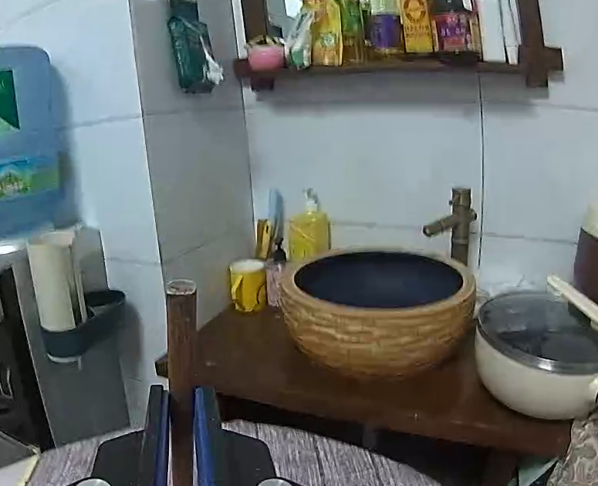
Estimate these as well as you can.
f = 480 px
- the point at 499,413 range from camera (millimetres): 697
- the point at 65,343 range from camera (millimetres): 776
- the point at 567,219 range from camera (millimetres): 970
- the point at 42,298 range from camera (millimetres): 750
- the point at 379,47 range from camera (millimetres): 945
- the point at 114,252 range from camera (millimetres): 950
